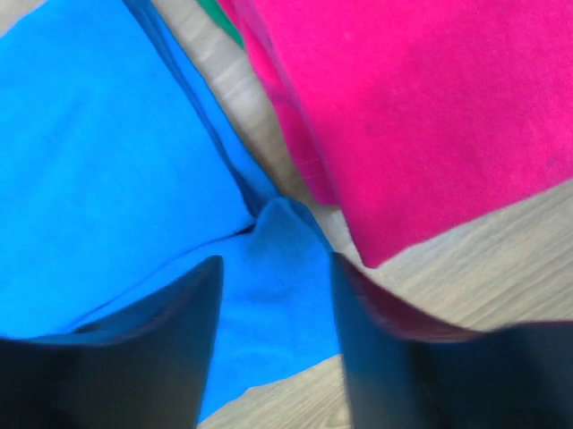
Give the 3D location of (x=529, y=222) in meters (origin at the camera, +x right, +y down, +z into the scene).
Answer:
(0.133, 0.003, 0.194)

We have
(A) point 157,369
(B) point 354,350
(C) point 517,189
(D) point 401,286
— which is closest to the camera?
(A) point 157,369

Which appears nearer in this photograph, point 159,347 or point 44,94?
point 159,347

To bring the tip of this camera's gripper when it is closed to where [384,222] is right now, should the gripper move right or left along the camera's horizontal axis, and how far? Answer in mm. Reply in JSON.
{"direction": "right", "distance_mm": 39}

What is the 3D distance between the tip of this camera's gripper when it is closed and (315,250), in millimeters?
47

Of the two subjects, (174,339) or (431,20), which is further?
(431,20)

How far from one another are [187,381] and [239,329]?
11.1 centimetres

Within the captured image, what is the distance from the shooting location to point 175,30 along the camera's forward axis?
0.545ft

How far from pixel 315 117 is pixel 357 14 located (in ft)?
0.107

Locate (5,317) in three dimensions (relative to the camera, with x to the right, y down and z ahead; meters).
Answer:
(-0.160, 0.057, 0.198)

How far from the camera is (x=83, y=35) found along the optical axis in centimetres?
16.4

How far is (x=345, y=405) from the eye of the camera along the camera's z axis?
22.1 centimetres

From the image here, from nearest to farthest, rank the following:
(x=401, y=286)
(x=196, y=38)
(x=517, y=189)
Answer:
(x=517, y=189), (x=196, y=38), (x=401, y=286)

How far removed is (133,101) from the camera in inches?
6.77

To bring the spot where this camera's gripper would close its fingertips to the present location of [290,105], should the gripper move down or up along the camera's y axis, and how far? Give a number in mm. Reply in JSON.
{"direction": "up", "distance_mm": 62}

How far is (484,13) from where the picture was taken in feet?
0.343

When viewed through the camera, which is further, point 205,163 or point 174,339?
point 205,163

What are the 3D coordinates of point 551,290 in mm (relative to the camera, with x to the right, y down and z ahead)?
(154, 43, 205)

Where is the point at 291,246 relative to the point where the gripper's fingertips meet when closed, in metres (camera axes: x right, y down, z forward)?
(0.007, -0.004, 0.042)

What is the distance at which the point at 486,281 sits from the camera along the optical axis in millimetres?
202

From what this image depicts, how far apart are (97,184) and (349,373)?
6.05 inches

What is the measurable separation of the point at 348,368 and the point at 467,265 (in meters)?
0.126

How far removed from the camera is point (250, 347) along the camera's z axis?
0.207m

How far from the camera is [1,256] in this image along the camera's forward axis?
18.9 cm

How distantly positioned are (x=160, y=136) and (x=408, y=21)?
0.124 meters

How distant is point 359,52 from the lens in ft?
0.355

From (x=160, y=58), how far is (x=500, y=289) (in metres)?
0.222
